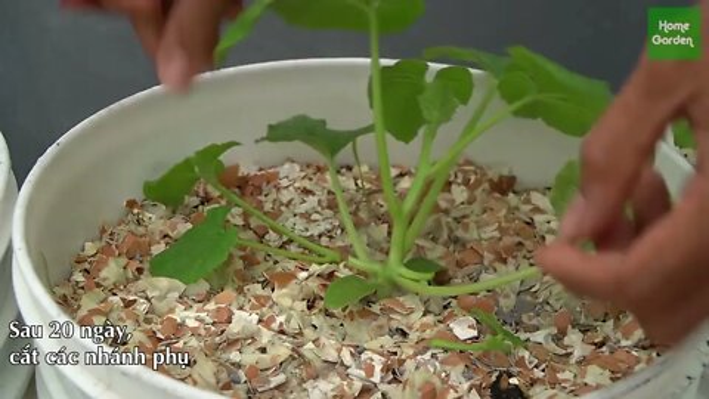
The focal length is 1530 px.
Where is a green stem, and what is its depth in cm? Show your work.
Location: (383, 145)
Opposite edges: (368, 9), (398, 260)
Apparent size = √((398 - 368)² + (260 - 9)²) = 253 px
Physical size ≈ 11.2 cm
Depth = focal length · physical size / apparent size = 1530 · 11.2 / 253 = 67.7 cm
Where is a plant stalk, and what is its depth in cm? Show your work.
Location: (467, 285)
Opposite edges: (402, 287), (541, 272)
Apparent size = √((541 - 402)² + (287 - 272)²) = 140 px
Physical size ≈ 5.9 cm
Depth = focal length · physical size / apparent size = 1530 · 5.9 / 140 = 64.5 cm
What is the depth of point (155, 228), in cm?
73.5
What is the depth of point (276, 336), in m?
0.653
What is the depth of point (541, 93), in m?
0.631
